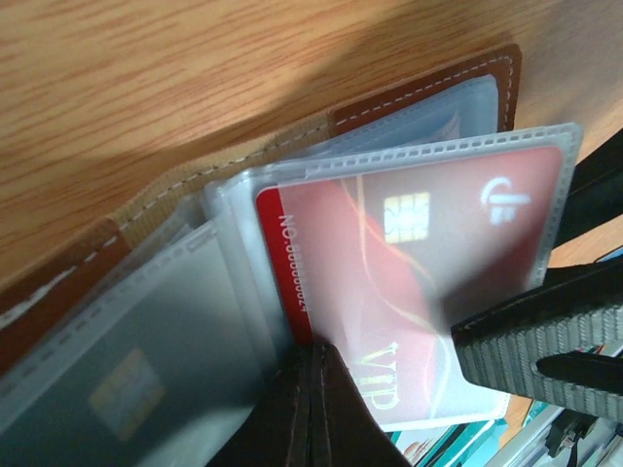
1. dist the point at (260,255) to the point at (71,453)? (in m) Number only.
0.05
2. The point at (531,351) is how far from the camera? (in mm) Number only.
74
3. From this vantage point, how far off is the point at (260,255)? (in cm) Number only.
8
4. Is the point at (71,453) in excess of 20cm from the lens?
No.
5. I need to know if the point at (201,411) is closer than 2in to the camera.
No.
